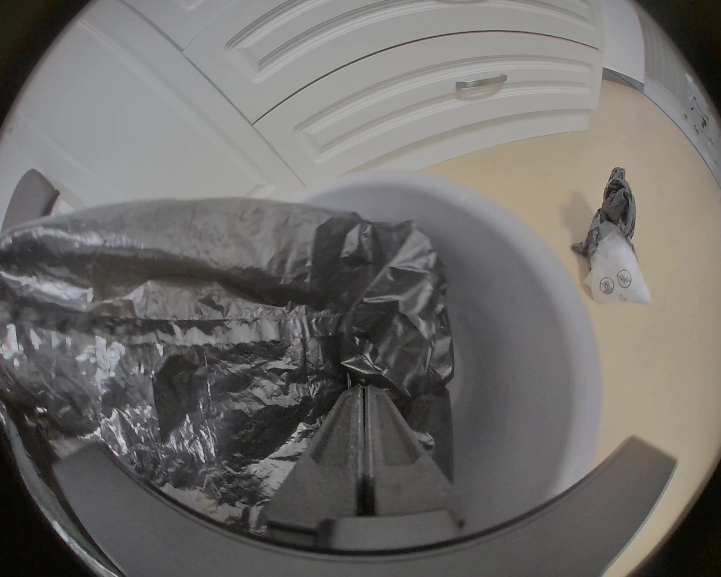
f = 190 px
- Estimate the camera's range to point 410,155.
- 14.1 in
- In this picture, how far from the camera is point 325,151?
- 12.7 in
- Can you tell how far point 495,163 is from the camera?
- 12.7 in
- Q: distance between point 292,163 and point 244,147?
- 3.8 in
